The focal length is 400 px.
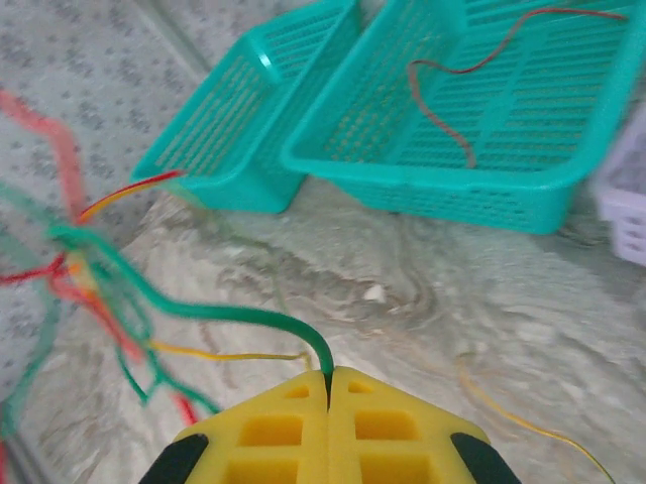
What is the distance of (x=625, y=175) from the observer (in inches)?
9.47

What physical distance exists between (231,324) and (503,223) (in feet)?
0.955

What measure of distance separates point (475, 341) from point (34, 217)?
69.1cm

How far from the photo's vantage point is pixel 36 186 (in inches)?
25.07

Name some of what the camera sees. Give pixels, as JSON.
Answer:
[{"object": "green cable", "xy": [233, 318]}]

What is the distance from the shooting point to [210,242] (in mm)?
548

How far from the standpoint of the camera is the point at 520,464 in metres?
0.233

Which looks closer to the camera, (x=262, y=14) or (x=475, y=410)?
(x=475, y=410)

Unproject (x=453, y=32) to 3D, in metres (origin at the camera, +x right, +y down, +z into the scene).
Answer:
(0.165, -0.268, 0.499)

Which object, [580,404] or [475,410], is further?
[475,410]

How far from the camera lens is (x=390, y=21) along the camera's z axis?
1.439 ft

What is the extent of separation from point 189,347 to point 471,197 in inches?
13.43

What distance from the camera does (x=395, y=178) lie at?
0.274m

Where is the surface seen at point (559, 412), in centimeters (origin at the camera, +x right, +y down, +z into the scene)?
(14.3, 10.4, 23.7)

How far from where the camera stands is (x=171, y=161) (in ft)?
1.942

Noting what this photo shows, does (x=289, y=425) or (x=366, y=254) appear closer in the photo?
(x=289, y=425)

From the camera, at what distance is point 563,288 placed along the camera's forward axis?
0.277 meters

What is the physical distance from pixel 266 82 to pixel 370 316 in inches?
20.58
